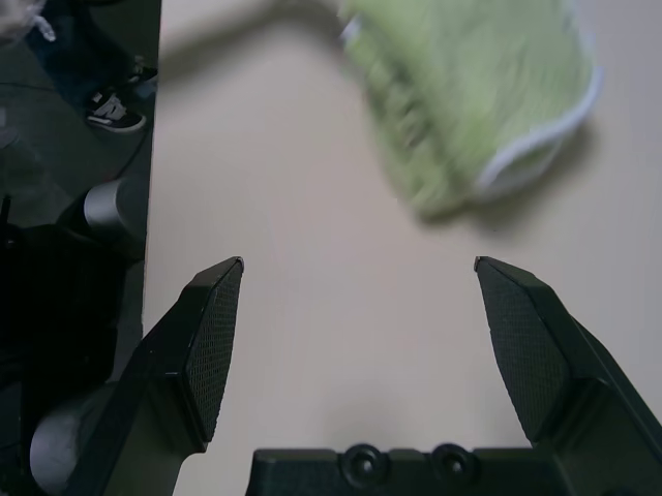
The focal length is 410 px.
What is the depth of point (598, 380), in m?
0.075
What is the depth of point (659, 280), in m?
0.196
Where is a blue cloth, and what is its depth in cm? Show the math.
Location: (84, 62)
Edges: (48, 74), (100, 29)
Size in the image = sqrt((100 - 48)^2 + (74 - 29)^2) = 69 px
Real size ≈ 19.0 cm
Depth = focal length * real size / size in the image = 410 * 19.0 / 69 = 112.9 cm
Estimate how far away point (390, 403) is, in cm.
20.3
